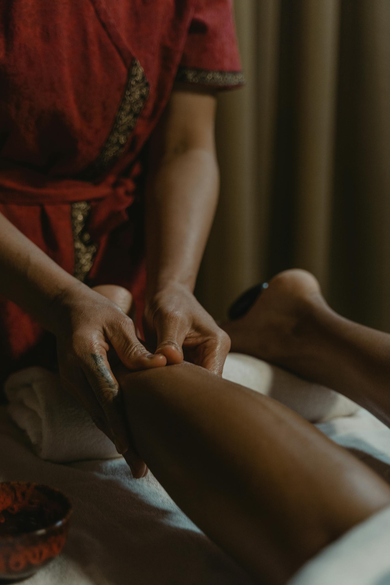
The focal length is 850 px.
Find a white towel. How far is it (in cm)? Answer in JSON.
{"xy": [86, 441], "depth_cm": 101.6}
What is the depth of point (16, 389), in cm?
110.9
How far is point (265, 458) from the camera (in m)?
0.80
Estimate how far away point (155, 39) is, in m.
1.21
